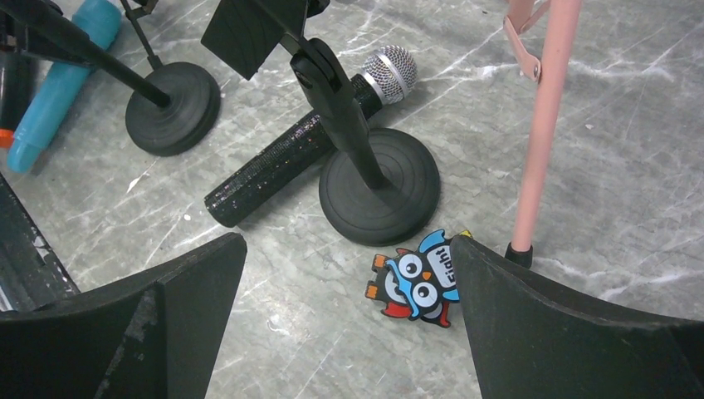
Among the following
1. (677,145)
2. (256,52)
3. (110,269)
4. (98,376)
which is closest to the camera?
(98,376)

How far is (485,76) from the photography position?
34.2cm

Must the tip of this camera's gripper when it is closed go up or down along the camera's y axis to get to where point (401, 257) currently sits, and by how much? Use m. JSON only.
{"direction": "down", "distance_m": 0.026}

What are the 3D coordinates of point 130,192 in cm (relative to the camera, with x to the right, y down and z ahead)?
(-25.3, -0.6, 39.7)

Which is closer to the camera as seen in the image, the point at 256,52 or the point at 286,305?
the point at 256,52

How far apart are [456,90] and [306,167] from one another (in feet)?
0.526

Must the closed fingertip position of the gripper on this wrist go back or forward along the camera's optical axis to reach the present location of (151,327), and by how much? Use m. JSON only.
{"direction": "back", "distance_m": 0.063}

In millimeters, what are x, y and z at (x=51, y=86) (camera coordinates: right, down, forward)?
(-371, -135, 430)

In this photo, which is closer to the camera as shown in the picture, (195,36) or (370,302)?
(370,302)

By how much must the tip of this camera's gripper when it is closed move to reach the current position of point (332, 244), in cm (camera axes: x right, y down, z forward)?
(-1.8, 2.4, 17.8)

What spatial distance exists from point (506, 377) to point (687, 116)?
0.324 meters

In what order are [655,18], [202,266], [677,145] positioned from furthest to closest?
[655,18] > [677,145] > [202,266]

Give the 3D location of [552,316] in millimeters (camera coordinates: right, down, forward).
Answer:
(39, 24, 71)

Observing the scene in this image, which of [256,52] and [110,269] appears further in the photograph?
[110,269]

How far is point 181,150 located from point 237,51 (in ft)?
0.903

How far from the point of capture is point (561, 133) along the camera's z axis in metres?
0.310

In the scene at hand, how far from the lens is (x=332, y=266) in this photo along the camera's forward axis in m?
0.322

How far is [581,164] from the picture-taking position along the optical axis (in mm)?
299

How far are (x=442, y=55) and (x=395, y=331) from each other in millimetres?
265

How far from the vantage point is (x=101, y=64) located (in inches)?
12.81

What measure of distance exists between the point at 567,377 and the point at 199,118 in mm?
401

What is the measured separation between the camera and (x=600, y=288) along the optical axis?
0.270 meters

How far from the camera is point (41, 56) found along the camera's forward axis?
39.8cm

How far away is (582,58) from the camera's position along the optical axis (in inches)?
12.78

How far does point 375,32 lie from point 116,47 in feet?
1.151

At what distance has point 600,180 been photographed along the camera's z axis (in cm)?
29.2

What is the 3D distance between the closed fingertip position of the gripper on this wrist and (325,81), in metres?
0.074
